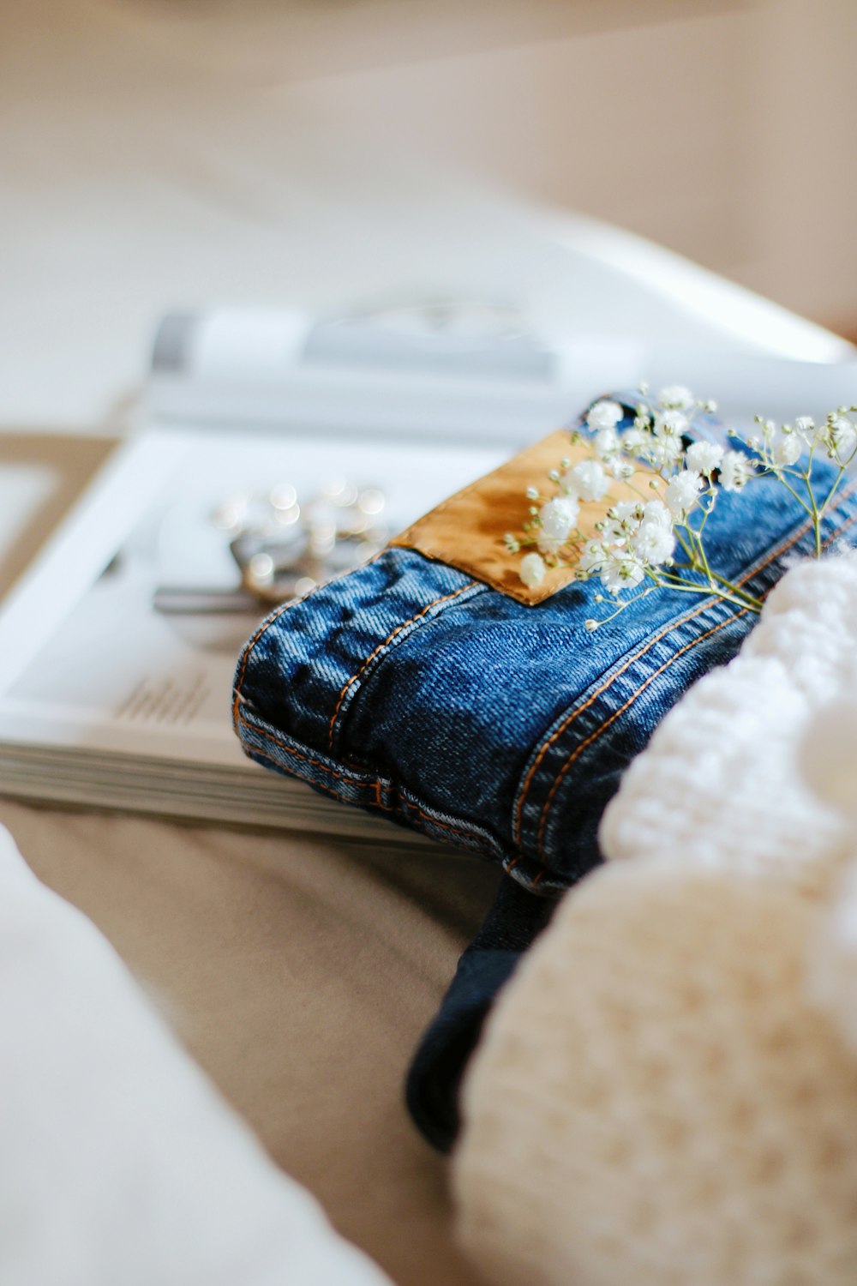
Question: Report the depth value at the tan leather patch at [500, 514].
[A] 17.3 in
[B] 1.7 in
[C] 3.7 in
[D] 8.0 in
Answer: A

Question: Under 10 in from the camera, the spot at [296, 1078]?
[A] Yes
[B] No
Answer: B

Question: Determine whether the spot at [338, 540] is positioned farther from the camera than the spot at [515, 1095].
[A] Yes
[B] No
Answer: A

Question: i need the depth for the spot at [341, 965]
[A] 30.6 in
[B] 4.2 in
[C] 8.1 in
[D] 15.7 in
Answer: D

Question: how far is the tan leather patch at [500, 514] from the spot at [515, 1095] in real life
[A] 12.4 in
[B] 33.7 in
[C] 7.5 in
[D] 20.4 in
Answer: C

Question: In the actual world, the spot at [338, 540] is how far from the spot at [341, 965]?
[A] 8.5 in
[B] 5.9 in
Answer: A

